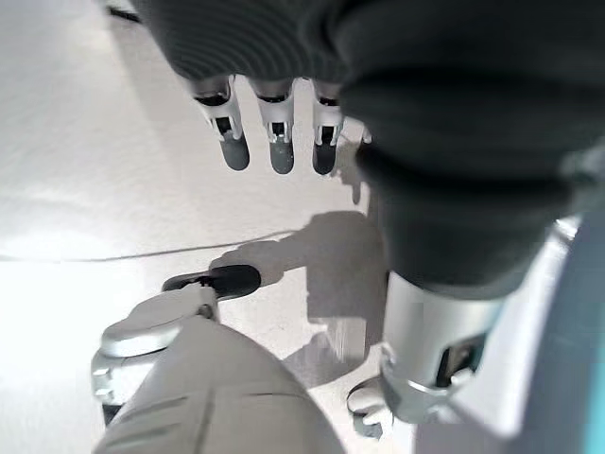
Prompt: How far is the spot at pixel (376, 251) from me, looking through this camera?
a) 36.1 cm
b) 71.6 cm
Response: b)

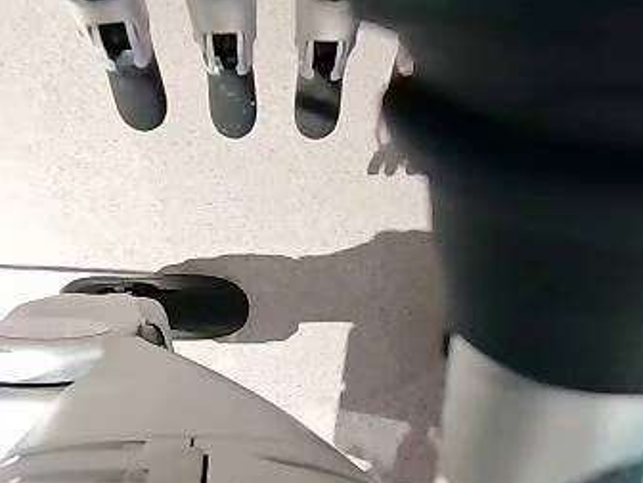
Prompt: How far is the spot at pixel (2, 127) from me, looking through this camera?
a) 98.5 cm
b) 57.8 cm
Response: b)

